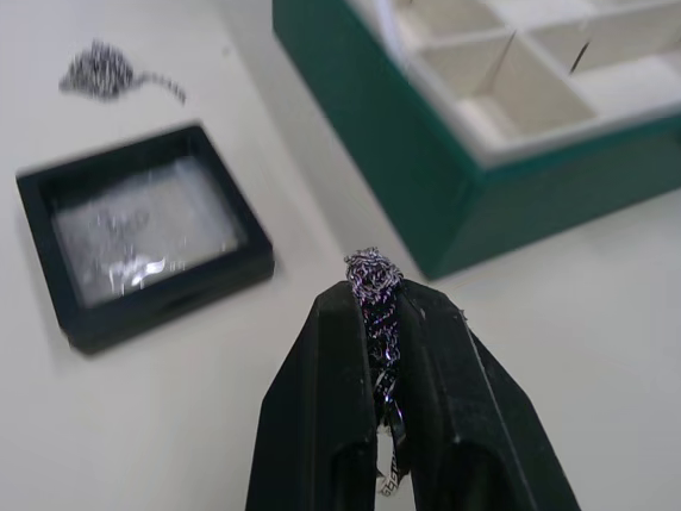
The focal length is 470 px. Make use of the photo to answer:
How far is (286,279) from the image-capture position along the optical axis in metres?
0.17

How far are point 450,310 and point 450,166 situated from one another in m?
0.07

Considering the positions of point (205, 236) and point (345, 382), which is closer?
point (345, 382)

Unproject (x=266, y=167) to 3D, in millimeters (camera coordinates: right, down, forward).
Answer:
(-32, -38, 200)

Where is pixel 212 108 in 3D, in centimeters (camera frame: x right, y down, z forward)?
(-6.0, -6.8, 21.6)

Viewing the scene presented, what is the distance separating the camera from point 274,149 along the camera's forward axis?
0.21m

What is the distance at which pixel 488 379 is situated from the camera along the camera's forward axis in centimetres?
6.9

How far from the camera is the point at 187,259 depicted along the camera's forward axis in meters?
0.17

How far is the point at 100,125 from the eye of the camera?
20.5 cm

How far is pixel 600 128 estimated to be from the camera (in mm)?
139

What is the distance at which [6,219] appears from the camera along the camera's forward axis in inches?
6.92

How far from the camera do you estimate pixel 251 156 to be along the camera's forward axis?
20.3 centimetres

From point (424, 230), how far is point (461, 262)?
0.02m

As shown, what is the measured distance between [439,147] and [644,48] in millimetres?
195

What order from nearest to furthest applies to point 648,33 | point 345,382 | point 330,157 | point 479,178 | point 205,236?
point 345,382 < point 479,178 < point 205,236 < point 330,157 < point 648,33

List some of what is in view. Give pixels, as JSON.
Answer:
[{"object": "small silvery chain", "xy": [375, 278]}]

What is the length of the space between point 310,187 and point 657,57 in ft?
0.73

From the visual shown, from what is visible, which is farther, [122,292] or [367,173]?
[367,173]
